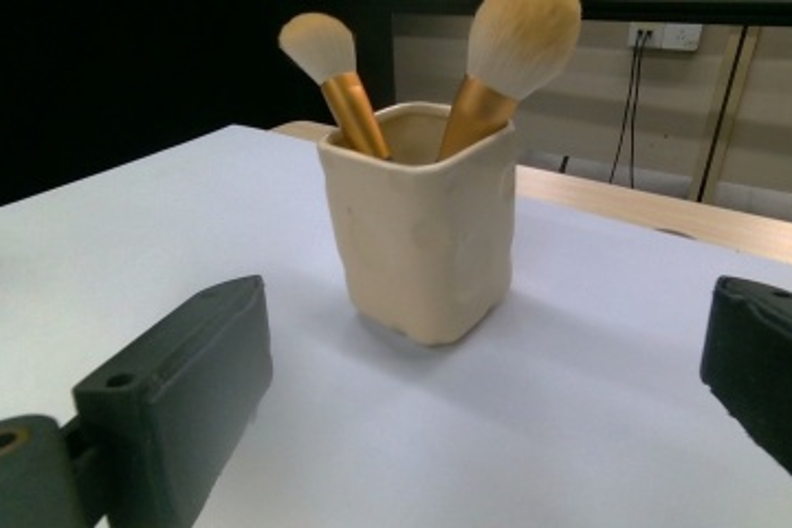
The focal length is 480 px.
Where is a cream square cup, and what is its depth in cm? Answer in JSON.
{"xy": [423, 214], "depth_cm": 21.1}
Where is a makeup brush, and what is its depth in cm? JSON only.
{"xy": [524, 29], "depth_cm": 20.3}
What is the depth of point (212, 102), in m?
1.057
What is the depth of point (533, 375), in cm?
24.3
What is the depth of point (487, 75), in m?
0.220
